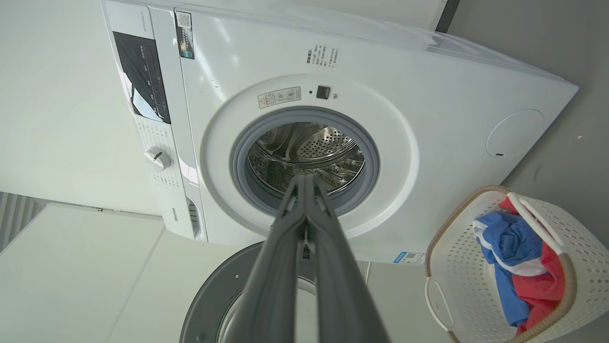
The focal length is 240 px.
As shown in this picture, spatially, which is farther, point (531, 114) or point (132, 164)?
point (132, 164)

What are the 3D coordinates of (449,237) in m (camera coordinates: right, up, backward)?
(0.348, -0.160, -0.553)

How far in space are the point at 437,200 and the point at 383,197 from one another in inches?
5.05

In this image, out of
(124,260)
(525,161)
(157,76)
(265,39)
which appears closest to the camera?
(265,39)

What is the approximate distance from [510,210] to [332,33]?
456 millimetres

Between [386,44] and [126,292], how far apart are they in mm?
1527

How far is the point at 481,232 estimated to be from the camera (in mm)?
434

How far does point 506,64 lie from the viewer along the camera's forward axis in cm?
38.5

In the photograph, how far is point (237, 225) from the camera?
0.655m

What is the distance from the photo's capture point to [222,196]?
0.607 metres

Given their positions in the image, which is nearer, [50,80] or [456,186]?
[456,186]

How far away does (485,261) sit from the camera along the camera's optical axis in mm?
566

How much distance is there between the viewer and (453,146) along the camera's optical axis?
1.549ft

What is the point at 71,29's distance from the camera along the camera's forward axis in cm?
94.5

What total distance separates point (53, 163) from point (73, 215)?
1.203 feet

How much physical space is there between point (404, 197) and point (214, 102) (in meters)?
0.467

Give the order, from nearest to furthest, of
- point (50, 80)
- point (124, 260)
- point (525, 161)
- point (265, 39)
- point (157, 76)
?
point (265, 39) → point (157, 76) → point (525, 161) → point (50, 80) → point (124, 260)

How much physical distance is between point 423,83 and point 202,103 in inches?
15.24

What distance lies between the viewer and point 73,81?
1.094m

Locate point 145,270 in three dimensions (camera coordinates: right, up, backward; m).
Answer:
(-0.859, -0.551, -1.265)

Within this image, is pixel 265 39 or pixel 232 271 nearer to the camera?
pixel 265 39

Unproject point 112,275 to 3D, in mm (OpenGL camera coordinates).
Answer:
(-1018, -564, -1228)

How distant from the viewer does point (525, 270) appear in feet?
1.175
